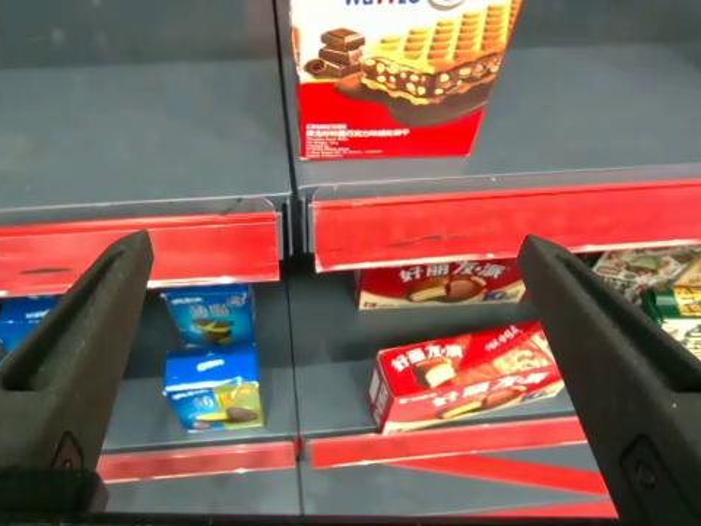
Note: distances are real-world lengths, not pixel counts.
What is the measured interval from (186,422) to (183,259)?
349 millimetres

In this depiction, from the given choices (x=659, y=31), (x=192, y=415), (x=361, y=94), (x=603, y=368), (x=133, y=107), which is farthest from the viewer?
(x=192, y=415)

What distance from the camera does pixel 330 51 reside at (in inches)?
8.19

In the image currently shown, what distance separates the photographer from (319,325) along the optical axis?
65.7cm

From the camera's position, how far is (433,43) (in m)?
0.211

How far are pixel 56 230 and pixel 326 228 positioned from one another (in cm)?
14.1

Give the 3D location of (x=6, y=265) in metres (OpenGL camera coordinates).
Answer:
(-0.183, -0.001, -0.236)

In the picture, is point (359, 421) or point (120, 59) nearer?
point (120, 59)

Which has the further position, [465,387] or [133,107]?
[465,387]

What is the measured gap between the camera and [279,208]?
0.251 meters

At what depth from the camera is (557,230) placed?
27.6 cm

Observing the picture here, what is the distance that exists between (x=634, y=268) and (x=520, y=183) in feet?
1.324

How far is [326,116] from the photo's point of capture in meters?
0.235

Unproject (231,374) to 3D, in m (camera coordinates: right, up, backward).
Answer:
(-0.123, -0.115, -0.482)

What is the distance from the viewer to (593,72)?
1.070ft

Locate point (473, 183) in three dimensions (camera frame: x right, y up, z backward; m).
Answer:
(0.065, 0.043, -0.262)

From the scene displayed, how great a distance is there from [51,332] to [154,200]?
0.578ft

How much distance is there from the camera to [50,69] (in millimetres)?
309

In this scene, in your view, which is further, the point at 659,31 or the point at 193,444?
the point at 193,444

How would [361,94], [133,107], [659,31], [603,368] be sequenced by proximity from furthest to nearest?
[659,31] > [133,107] > [361,94] > [603,368]

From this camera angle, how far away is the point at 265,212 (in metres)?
0.248

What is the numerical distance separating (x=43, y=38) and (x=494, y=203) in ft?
1.121

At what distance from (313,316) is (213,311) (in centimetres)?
16.0
